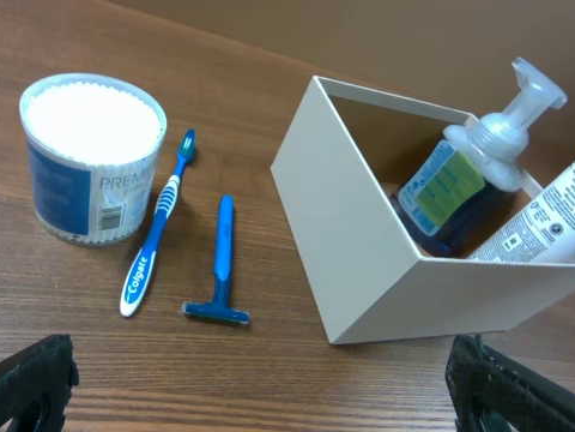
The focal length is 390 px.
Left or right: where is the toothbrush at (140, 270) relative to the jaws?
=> The lateral correction needed for the toothbrush at (140, 270) is to the left.
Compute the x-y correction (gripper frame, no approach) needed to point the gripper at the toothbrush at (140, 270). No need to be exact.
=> The alignment correction needed for the toothbrush at (140, 270) in the end effector's frame is 8 cm left and 7 cm down.
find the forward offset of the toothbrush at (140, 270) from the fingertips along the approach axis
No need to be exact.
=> Depth-wise, along the approach, the toothbrush at (140, 270) lies in front of the fingers by 14 cm.
